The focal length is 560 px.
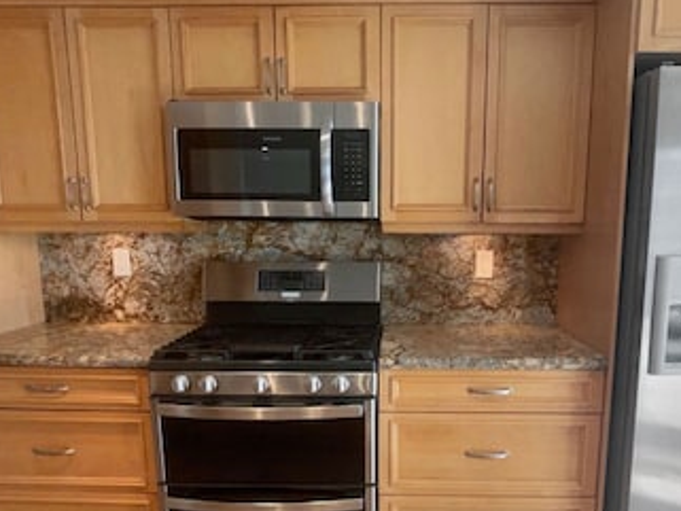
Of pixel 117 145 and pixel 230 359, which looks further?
pixel 117 145

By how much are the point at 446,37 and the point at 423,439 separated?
1507mm

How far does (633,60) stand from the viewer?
180cm

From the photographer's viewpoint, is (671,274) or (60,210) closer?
(671,274)

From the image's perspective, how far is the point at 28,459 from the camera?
2130 millimetres

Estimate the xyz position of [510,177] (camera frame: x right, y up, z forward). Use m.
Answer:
(0.67, 0.29, 2.20)

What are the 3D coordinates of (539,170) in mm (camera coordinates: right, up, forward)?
(784, 319, 2182)

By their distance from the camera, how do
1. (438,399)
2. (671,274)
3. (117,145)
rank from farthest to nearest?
(117,145), (438,399), (671,274)

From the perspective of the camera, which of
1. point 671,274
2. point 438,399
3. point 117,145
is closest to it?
point 671,274

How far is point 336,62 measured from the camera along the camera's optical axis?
7.42ft

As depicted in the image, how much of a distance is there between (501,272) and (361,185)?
785 millimetres

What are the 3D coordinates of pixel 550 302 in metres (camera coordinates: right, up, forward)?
(0.95, -0.22, 2.46)

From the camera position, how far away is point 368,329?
2400 millimetres

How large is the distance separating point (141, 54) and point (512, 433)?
2.01m

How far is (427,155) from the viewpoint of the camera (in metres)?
2.24

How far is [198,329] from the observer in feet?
8.14

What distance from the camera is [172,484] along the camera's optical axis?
2014mm

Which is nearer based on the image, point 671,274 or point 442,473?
point 671,274

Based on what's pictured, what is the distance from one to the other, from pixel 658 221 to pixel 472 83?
88 centimetres

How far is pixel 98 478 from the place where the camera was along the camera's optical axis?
2.10 metres

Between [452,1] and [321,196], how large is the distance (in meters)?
0.87

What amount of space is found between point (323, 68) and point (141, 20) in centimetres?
71

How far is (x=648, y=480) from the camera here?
173 cm
